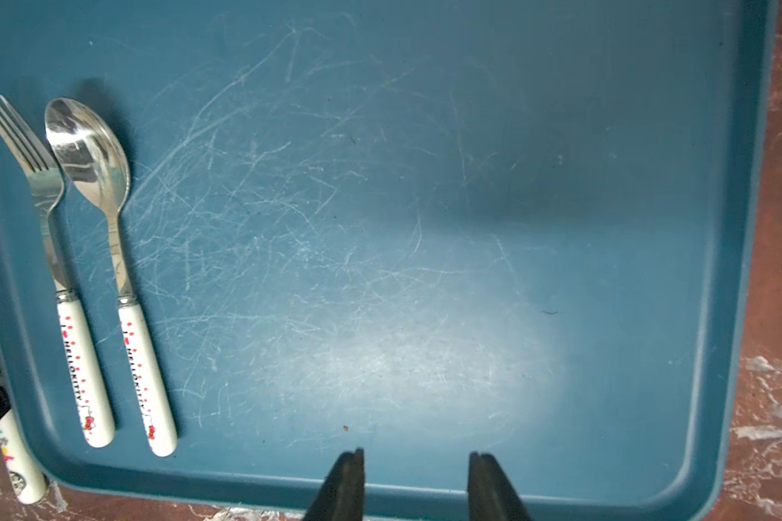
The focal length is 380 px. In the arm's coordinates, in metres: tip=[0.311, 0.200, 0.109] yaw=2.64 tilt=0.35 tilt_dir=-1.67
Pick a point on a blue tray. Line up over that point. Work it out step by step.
Blue tray: at (439, 130)
Going straight down, the gripper lands at: (443, 344)
Gap right in the image ≈ -0.002 m
Gap up in the image ≈ 0.093 m
Image right, in the arm's axes = (cos(yaw), sin(yaw)) = (cos(2.64), sin(2.64)) = (-0.877, 0.481)
Image up, in the arm's axes = (-sin(yaw), cos(yaw)) = (-0.481, -0.877)
Move = gap right * image right + gap up * image up = -0.002 * (-0.877, 0.481) + 0.093 * (-0.481, -0.877) = (-0.043, -0.083) m
New position = tip + move = (0.311, 0.200) + (-0.043, -0.083) = (0.268, 0.117) m
Distance to move = sqrt((-0.043)^2 + (-0.083)^2) = 0.093 m
Lined up to begin with (within 0.02 m)? 0.093 >= 0.02, so no
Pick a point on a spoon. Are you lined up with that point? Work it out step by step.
Spoon: at (89, 151)
Going straight down, the gripper lands at: (443, 344)
Gap right in the image ≈ -0.163 m
Gap up in the image ≈ 0.085 m
Image right, in the arm's axes = (cos(yaw), sin(yaw)) = (cos(2.64), sin(2.64)) = (-0.877, 0.481)
Image up, in the arm's axes = (-sin(yaw), cos(yaw)) = (-0.481, -0.877)
Move = gap right * image right + gap up * image up = -0.163 * (-0.877, 0.481) + 0.085 * (-0.481, -0.877) = (0.102, -0.153) m
New position = tip + move = (0.311, 0.200) + (0.102, -0.153) = (0.413, 0.047) m
Distance to move = sqrt(0.102^2 + (-0.153)^2) = 0.184 m
Lined up (within 0.02 m)? 0.184 >= 0.02, so no
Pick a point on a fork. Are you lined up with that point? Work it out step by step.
Fork: at (26, 146)
Going straight down, the gripper lands at: (443, 344)
Gap right in the image ≈ -0.213 m
Gap up in the image ≈ 0.089 m
Image right, in the arm's axes = (cos(yaw), sin(yaw)) = (cos(2.64), sin(2.64)) = (-0.877, 0.481)
Image up, in the arm's axes = (-sin(yaw), cos(yaw)) = (-0.481, -0.877)
Move = gap right * image right + gap up * image up = -0.213 * (-0.877, 0.481) + 0.089 * (-0.481, -0.877) = (0.144, -0.181) m
New position = tip + move = (0.311, 0.200) + (0.144, -0.181) = (0.455, 0.019) m
Distance to move = sqrt(0.144^2 + (-0.181)^2) = 0.231 m
Lined up (within 0.02 m)? 0.231 >= 0.02, so no
